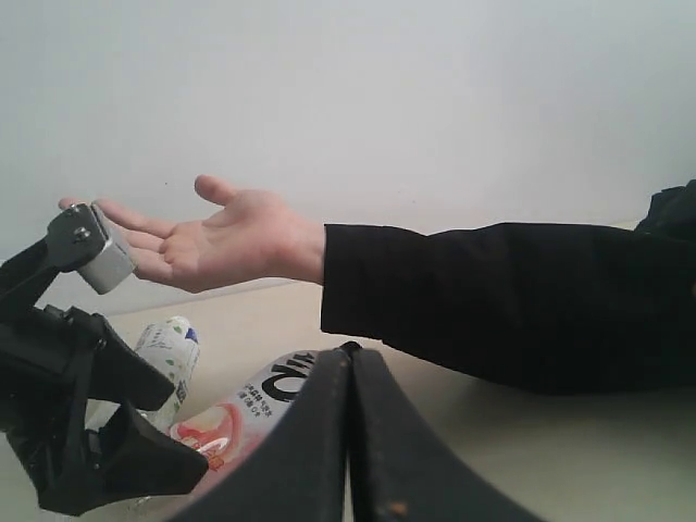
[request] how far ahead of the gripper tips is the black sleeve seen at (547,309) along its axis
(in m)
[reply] Roughly 0.196 m ahead of the tips.
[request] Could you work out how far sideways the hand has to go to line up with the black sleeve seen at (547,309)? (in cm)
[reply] My estimate is 12.5 cm right.
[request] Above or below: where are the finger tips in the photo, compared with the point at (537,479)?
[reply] In the photo, the finger tips are above the point at (537,479).
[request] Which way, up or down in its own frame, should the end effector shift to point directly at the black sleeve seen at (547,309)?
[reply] The gripper should go down.
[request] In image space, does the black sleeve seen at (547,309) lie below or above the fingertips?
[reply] In the photo, the black sleeve seen at (547,309) is above the fingertips.
